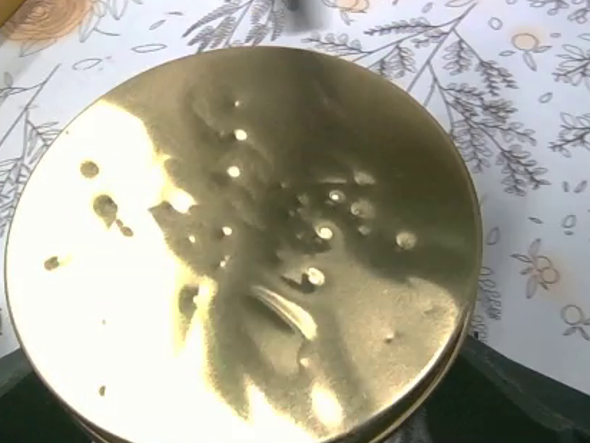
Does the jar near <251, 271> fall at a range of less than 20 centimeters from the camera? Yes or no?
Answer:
yes
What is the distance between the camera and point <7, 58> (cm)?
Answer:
I'd say 22.1 centimeters.
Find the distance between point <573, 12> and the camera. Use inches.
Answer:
Roughly 8.7 inches from the viewpoint.
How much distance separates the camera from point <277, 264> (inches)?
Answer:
Close to 3.5 inches.
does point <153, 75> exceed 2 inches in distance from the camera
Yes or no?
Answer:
yes
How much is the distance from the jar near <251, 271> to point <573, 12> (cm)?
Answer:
About 19.4 centimeters.
